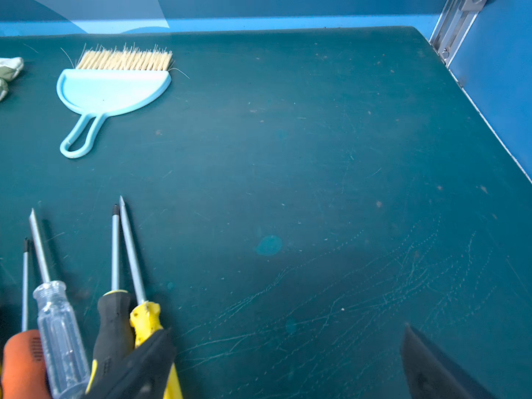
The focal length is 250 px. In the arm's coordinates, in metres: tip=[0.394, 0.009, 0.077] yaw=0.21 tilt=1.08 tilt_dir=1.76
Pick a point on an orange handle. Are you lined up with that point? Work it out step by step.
Orange handle: pixel (26, 395)
Going straight down, the gripper lands at: (277, 371)
Offset right in the image ≈ -0.126 m
Offset up in the image ≈ -0.013 m
Image right, in the arm's axes = (cos(yaw), sin(yaw)) = (cos(0.21), sin(0.21)) = (0.978, 0.208)
Image up, in the arm's axes = (-sin(yaw), cos(yaw)) = (-0.208, 0.978)
Move = offset right × image right + offset up × image up = -0.126 × (0.978, 0.208) + (-0.013) × (-0.208, 0.978) = (-0.121, -0.039) m
New position = tip + move = (0.394, 0.009) + (-0.121, -0.039) = (0.273, -0.030) m
Distance to move = √((-0.121)² + (-0.039)²) = 0.127 m
Lined up (within 0.02 m)? 0.127 ≥ 0.02, so no
